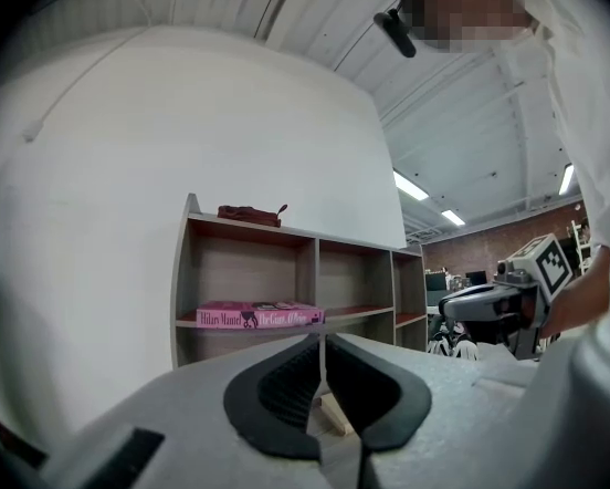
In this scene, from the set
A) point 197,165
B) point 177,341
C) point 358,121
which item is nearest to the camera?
point 177,341

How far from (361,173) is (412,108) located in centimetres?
128.7

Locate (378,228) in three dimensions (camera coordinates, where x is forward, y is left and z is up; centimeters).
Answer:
(73.8, -34.4, 7.9)

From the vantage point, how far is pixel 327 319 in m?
0.382

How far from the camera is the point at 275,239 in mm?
449

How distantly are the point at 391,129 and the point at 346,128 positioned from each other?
3.743 feet

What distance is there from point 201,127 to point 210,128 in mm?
32

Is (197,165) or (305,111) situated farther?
(305,111)

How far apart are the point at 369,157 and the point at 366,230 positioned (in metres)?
0.463

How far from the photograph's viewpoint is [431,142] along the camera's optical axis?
1483mm

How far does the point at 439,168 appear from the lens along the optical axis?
1850 millimetres

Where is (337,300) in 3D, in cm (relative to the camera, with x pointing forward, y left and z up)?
(55.7, -11.3, -19.7)

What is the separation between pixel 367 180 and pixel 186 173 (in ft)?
2.489

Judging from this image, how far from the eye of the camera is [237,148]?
1.714 ft

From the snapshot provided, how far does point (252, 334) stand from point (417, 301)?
0.706 metres

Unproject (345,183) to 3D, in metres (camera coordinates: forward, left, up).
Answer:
(0.702, -0.174, 0.273)

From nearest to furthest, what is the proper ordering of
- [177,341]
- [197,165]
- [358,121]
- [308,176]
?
[177,341], [197,165], [308,176], [358,121]

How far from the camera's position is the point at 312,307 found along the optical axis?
0.358 meters

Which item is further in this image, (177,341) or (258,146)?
(258,146)

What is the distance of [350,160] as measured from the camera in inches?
29.78

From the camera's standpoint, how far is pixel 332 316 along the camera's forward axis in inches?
15.37

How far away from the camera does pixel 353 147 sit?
0.790 meters

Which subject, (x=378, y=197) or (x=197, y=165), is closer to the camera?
(x=197, y=165)
